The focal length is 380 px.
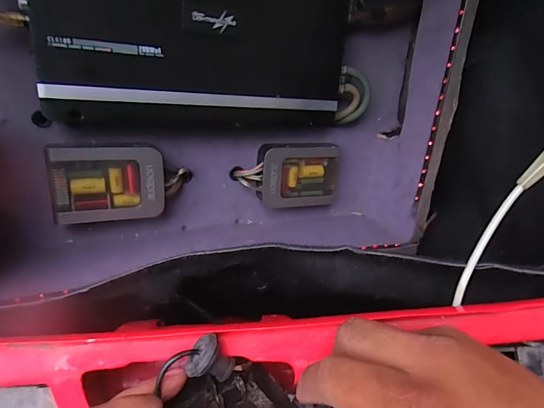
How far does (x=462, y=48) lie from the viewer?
0.45 metres

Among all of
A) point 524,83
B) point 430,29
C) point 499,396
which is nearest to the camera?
point 499,396

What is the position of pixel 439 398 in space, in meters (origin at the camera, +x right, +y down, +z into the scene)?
(0.077, 0.089, 0.169)

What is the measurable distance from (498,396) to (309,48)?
0.42 meters

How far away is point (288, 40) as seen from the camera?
18.13 inches

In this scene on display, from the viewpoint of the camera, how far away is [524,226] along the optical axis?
0.42 m

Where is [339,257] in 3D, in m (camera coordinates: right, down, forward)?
(0.052, 0.041, 0.288)

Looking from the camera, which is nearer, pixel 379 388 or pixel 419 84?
pixel 379 388

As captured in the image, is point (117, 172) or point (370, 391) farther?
point (117, 172)

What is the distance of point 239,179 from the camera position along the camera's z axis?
551 mm

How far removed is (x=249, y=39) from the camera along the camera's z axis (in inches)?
17.64

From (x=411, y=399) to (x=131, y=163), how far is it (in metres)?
0.40

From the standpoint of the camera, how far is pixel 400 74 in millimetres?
587

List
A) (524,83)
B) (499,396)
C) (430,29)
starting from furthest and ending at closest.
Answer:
(430,29) → (524,83) → (499,396)

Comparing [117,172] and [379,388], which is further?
[117,172]

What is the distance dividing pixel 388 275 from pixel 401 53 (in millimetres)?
420

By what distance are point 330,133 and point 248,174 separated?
0.484 ft

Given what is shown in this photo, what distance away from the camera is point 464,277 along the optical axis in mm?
266

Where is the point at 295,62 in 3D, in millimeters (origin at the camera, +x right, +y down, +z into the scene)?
(30, -178, 476)

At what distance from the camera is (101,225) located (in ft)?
1.69

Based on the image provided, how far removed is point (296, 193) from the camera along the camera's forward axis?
58.1cm

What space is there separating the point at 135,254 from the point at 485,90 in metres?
0.50

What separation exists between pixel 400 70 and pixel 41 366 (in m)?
0.58
